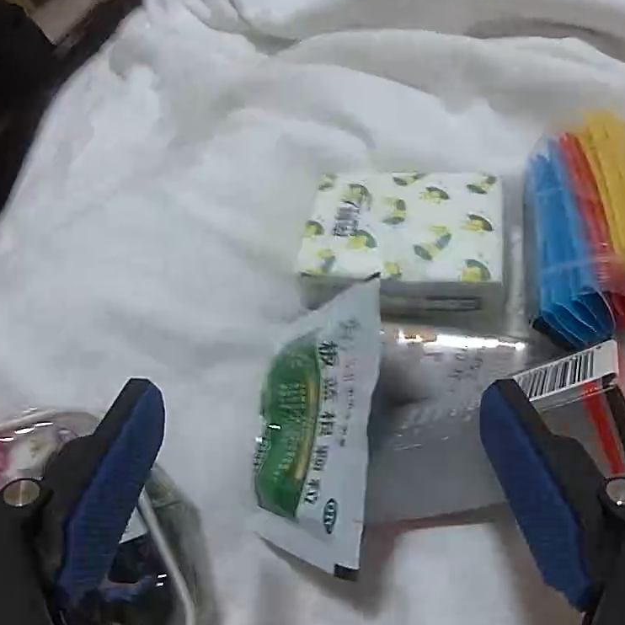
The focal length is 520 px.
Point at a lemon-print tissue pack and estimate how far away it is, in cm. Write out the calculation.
Position in the image: (422, 231)
Edges: (301, 242), (505, 246)
Span in the image = √((505 − 301)² + (246 − 242)²) = 204 px
Real span ≈ 7.1 cm
Depth = focal length × real span ÷ span in the image = 520 × 7.1 ÷ 204 = 18.1 cm
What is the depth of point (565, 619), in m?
0.104
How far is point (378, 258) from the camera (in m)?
0.172
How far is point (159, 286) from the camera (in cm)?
20.1
